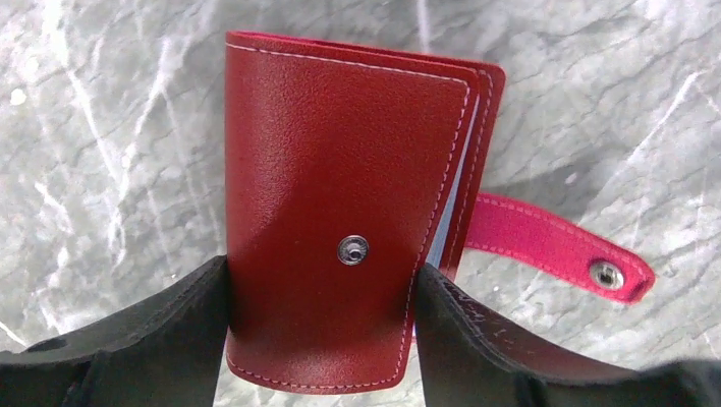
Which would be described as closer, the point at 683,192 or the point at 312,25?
the point at 312,25

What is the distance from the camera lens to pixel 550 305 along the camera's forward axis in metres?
0.172

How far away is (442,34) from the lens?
0.132 m

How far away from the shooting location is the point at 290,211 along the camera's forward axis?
0.389 ft

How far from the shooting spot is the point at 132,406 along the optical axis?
73 mm

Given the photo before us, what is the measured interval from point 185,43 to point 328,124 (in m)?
0.054

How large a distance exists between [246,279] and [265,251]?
1.2 cm

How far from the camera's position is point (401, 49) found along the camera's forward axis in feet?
0.435

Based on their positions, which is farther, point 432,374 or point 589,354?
point 589,354

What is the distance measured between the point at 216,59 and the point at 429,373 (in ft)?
0.358

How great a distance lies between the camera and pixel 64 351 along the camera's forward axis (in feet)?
0.222

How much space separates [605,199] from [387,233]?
85 mm

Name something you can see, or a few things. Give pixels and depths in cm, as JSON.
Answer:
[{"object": "folded card holder", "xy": [341, 163], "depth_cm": 11.5}]

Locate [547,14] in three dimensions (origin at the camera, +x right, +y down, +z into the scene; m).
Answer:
(0.055, -0.055, 0.132)

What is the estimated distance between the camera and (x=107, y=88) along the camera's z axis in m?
0.131

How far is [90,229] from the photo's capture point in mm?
148

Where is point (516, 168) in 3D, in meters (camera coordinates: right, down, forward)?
(0.052, -0.012, 0.150)
